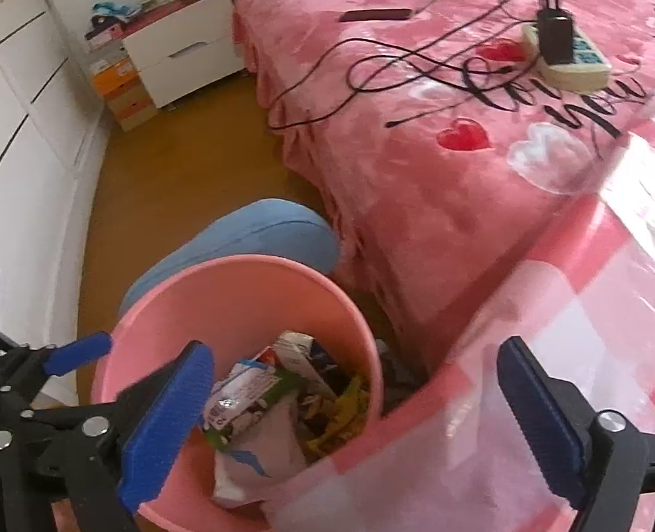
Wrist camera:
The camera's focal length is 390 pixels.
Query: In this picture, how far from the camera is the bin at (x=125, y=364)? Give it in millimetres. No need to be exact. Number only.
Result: 276
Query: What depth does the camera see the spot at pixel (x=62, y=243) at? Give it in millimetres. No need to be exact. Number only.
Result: 1098
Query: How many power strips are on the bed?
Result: One power strip
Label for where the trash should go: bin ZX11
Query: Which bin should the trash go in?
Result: Bin ZX11
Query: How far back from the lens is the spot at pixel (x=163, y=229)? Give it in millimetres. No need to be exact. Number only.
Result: 1149
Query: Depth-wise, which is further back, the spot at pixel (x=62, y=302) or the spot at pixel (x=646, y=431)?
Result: spot at pixel (x=62, y=302)
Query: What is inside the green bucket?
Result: The bucket is pink; it holds wrappers and trash
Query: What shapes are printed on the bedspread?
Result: The bedspread has hearts printed on it, along with dark lettering.
